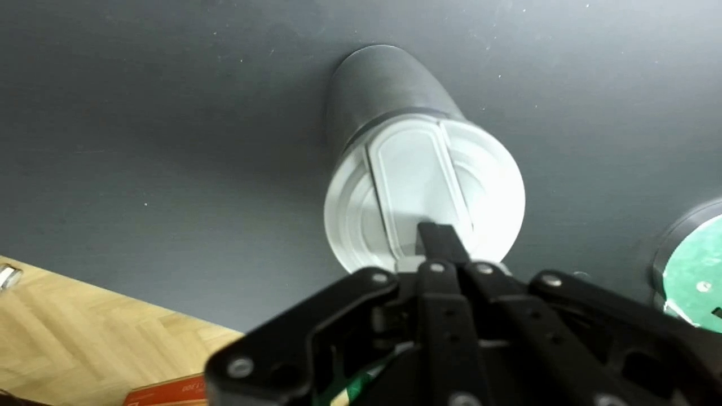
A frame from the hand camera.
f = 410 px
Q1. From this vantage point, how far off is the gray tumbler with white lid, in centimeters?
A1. about 18.4 cm

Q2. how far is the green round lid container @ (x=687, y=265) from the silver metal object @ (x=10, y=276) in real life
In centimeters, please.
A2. about 166.6 cm

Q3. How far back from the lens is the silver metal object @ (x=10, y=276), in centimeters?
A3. about 127.3 cm

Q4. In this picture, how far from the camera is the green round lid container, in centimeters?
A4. about 47.5 cm

